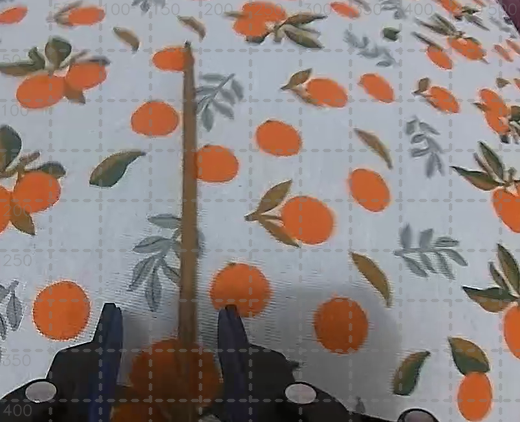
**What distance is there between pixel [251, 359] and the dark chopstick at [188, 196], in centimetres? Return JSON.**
{"estimate_cm": 7.7}

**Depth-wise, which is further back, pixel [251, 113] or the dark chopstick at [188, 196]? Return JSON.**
{"estimate": "pixel [251, 113]"}

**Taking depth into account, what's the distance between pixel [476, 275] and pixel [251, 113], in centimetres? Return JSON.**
{"estimate_cm": 12.8}

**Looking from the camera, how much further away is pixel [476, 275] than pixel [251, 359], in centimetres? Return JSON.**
{"estimate_cm": 7.1}

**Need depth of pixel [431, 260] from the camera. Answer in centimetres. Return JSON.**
{"estimate_cm": 16.1}

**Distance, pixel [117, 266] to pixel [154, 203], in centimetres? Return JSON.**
{"estimate_cm": 2.8}

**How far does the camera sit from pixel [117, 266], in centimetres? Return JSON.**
{"estimate_cm": 13.2}

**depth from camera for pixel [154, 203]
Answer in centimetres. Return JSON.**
{"estimate_cm": 14.7}

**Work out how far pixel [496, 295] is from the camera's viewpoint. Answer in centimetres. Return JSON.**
{"estimate_cm": 16.0}

